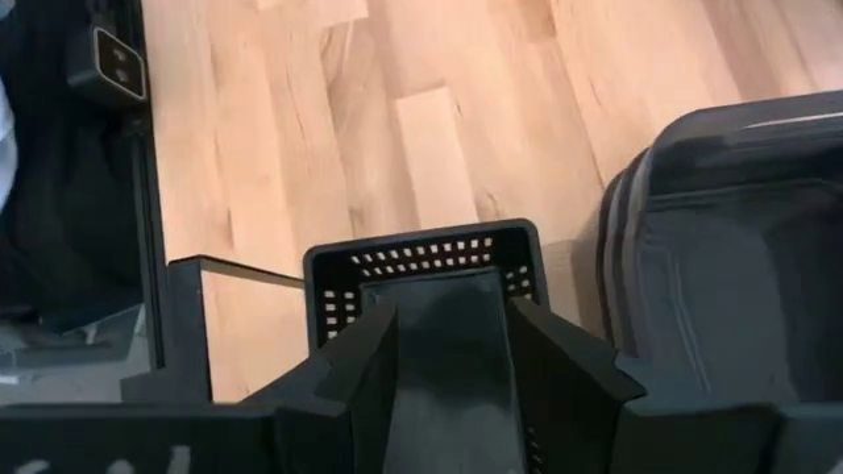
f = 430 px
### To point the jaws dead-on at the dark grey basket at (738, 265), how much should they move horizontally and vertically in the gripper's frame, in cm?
19.8 centimetres right / 5.7 centimetres down.

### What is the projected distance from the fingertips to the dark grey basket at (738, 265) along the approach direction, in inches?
~6.2 inches.

